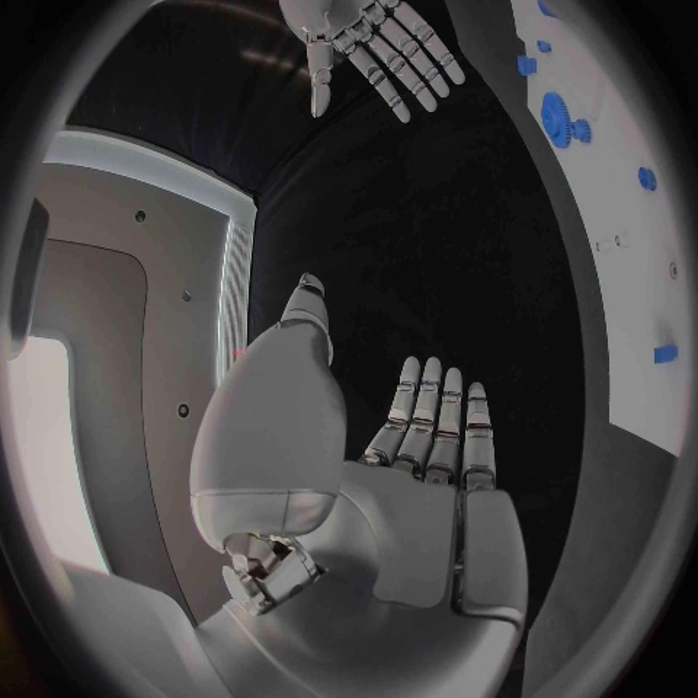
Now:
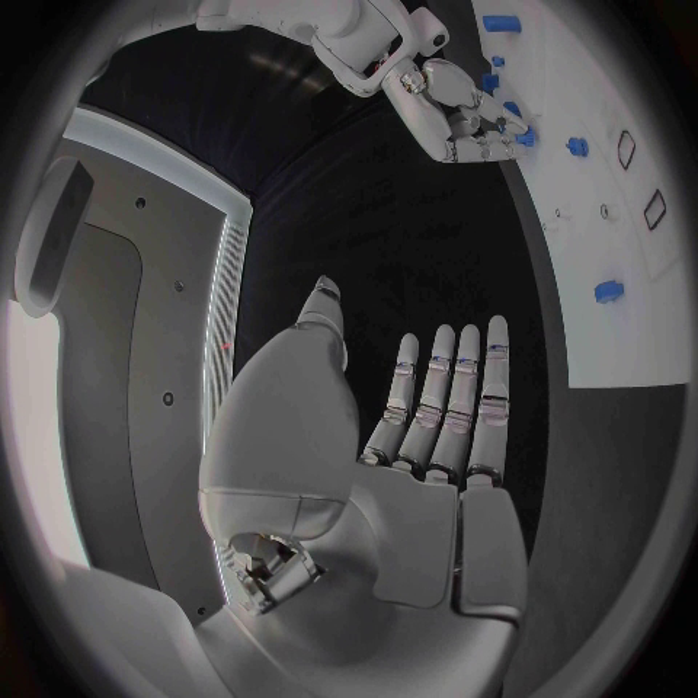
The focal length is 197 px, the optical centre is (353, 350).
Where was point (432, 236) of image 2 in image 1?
[453, 233]
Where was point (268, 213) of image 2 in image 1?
[271, 212]
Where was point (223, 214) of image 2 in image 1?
[226, 217]
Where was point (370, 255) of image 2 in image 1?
[385, 254]
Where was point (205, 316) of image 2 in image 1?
[215, 324]
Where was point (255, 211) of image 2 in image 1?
[259, 211]
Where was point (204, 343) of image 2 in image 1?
[216, 352]
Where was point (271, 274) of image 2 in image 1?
[279, 276]
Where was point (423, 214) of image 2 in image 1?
[442, 208]
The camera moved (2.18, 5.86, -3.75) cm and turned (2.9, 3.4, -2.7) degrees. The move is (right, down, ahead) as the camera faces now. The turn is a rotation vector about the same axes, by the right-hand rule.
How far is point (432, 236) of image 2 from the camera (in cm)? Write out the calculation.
In image 1: (453, 233)
Lens distortion: too large to triangulate
Depth ≈ 58.3 cm
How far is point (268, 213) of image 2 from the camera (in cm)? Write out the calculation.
In image 1: (271, 212)
Lens distortion: too large to triangulate
Depth ≈ 123.8 cm
